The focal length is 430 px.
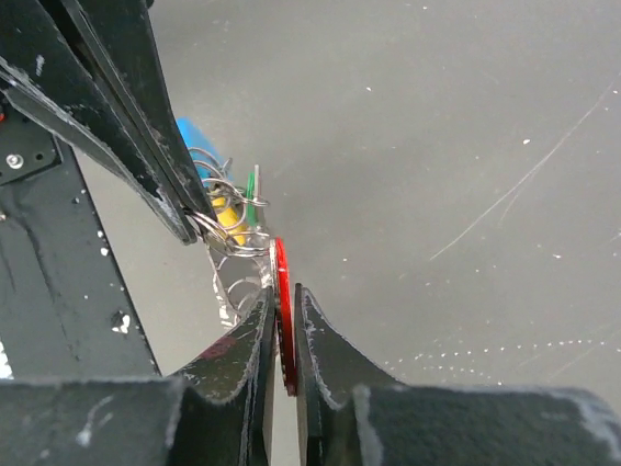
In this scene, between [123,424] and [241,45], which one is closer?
[123,424]

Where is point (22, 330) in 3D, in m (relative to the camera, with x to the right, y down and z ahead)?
(-0.255, 0.086, 0.368)

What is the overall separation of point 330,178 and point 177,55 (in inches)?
7.70

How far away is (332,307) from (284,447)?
0.420 feet

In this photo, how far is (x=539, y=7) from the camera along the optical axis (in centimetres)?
44.4

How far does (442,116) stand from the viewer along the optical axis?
0.421m

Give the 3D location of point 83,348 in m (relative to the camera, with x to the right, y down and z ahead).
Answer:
(-0.200, 0.102, 0.369)

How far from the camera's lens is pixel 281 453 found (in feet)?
1.203

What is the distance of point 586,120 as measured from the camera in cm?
42.6

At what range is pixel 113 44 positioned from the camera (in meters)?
0.102

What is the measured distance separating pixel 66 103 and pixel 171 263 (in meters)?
0.300

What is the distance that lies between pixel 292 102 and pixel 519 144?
0.732ft

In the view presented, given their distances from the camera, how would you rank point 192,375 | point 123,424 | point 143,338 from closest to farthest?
point 123,424, point 192,375, point 143,338

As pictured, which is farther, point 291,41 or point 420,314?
point 291,41

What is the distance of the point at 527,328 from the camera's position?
392mm

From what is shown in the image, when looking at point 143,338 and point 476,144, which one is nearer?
point 143,338

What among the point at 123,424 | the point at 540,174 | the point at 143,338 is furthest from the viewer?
the point at 540,174

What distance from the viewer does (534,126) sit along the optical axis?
423 millimetres

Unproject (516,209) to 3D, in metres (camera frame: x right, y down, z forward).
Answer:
(0.194, -0.022, 0.409)

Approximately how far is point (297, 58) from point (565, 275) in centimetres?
32.7

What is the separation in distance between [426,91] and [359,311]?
0.224 metres

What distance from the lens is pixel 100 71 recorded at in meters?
0.104

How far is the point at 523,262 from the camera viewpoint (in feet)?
1.316
